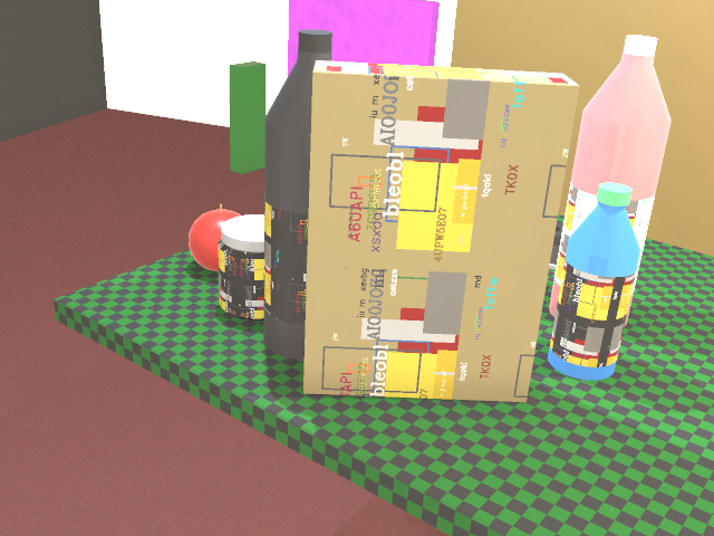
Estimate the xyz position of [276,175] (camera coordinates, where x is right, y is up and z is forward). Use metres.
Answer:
(-0.074, 0.084, 0.723)

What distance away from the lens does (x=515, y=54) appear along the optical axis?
1359 mm

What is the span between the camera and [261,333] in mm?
835

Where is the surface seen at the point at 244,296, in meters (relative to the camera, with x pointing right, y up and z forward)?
(-0.119, -0.030, 0.841)

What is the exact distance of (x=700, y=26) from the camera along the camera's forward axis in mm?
1171

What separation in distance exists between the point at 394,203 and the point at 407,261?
0.05 metres

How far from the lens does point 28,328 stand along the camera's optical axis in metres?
2.56

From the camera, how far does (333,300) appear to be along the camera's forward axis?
0.69 m

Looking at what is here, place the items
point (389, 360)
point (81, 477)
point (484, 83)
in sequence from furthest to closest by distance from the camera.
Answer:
point (81, 477) → point (389, 360) → point (484, 83)

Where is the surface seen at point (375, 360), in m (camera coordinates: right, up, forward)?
(0.017, -0.084, 0.720)

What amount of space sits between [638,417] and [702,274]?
388mm

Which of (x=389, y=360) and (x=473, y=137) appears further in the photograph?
(x=389, y=360)

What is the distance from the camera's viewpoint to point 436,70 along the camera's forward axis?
2.109 ft

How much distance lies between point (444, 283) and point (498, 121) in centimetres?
14.7

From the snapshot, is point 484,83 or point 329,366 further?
point 329,366

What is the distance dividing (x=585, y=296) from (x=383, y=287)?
20.4cm

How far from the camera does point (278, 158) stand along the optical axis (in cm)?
71.5

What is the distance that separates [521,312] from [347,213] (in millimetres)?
180

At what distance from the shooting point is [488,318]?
70.4 cm

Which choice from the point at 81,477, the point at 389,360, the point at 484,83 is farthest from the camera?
the point at 81,477

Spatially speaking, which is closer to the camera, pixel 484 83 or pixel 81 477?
pixel 484 83

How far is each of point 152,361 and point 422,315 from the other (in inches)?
11.28

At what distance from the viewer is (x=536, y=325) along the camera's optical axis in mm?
707
